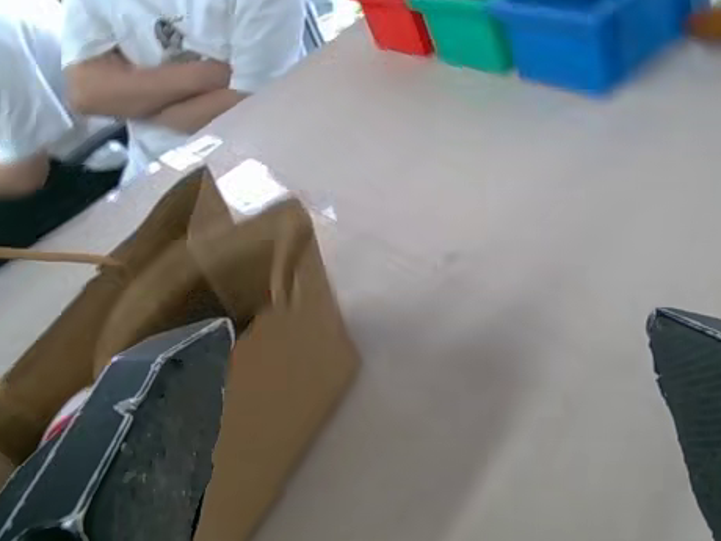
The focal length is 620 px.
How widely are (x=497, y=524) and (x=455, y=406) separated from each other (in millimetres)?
66

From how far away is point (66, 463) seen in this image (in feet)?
0.207

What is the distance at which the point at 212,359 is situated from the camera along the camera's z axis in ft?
0.307

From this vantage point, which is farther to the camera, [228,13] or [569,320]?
[228,13]

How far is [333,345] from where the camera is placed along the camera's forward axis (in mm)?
327

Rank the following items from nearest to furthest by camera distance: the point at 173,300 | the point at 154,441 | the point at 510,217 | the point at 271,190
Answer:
the point at 154,441 < the point at 173,300 < the point at 510,217 < the point at 271,190

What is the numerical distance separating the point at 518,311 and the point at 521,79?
0.270 meters

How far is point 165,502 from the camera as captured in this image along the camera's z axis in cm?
7.4

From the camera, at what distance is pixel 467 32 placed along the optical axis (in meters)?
0.556

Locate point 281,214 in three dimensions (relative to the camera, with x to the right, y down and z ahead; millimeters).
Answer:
(-36, -26, 282)

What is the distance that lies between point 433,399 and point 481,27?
35.1 cm

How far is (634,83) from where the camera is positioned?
462mm

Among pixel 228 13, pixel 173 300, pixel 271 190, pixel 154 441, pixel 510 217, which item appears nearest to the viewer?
pixel 154 441

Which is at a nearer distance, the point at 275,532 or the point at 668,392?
the point at 668,392

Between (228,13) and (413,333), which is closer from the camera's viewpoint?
(413,333)

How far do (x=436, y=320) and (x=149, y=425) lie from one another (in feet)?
1.013

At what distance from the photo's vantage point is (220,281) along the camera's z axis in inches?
11.53

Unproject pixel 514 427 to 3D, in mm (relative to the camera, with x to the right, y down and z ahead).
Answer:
(75, 77, 300)

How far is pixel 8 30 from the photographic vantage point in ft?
3.565

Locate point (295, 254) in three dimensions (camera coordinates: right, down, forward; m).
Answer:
(-0.030, -0.007, 0.287)

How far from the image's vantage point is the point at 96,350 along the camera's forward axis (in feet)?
0.986

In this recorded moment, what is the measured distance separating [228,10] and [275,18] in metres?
0.067

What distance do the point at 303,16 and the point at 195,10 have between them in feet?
0.509
